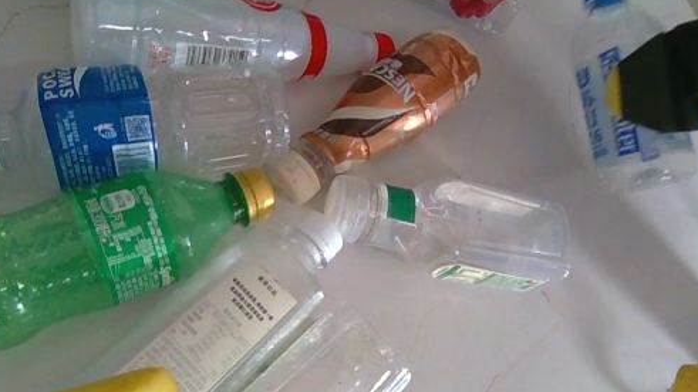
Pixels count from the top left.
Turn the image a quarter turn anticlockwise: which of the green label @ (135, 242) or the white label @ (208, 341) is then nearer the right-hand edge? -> The white label.
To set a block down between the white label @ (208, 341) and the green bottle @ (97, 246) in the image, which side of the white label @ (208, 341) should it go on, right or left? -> Left.
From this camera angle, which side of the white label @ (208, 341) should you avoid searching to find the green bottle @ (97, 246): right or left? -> Right.
